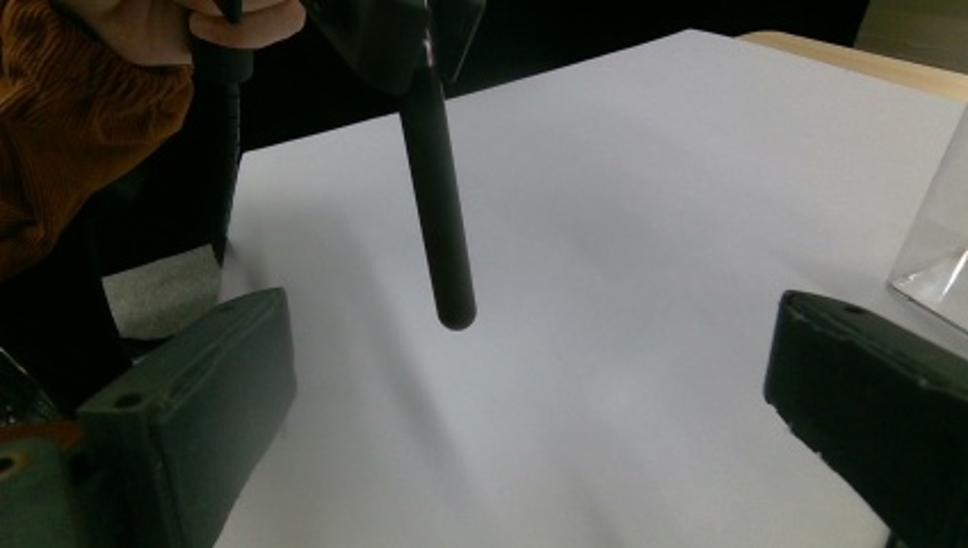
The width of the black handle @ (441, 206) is eleven millimetres.
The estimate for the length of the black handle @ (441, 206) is seventy-two millimetres.
